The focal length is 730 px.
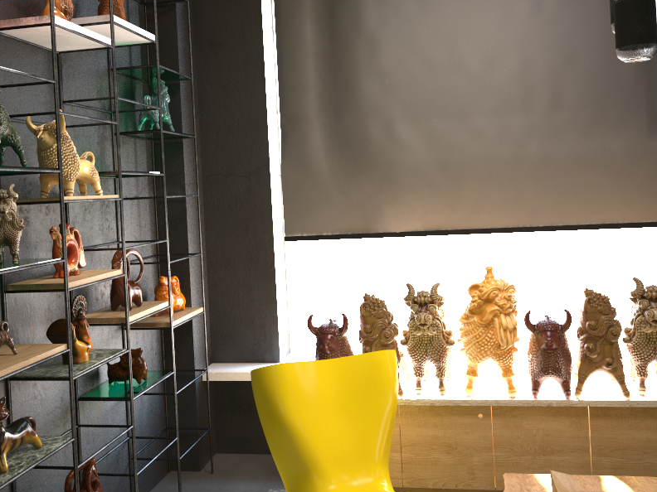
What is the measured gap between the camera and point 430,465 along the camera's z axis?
3.80m

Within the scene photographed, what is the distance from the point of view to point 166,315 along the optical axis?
3.98 m

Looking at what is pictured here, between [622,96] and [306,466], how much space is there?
8.68ft

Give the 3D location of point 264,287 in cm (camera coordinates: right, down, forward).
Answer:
(-39, 25, 451)

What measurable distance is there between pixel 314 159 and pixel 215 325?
47.5 inches

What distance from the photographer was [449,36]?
4.20 metres

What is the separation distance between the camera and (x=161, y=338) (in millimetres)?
4293

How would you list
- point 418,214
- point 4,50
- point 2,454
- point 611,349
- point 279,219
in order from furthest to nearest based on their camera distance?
point 279,219 > point 418,214 > point 611,349 > point 4,50 > point 2,454

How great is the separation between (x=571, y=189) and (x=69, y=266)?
8.93 feet

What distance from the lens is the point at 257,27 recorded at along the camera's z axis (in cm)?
438

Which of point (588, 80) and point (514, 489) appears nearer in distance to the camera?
point (514, 489)

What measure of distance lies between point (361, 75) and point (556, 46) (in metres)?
1.11

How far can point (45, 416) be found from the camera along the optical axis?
308 centimetres

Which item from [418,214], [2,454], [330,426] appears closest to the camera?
[2,454]

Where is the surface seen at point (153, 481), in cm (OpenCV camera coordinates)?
(-97, 130, 415)

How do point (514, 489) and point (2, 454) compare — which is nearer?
point (2, 454)

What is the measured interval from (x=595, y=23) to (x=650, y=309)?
1632mm

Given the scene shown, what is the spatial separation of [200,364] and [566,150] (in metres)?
2.45

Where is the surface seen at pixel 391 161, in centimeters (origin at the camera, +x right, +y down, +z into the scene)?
(37, -50, 428)

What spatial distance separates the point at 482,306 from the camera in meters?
3.61

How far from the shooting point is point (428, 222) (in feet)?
14.1

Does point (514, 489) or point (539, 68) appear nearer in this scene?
point (514, 489)

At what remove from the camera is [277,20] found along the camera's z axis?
4369 millimetres
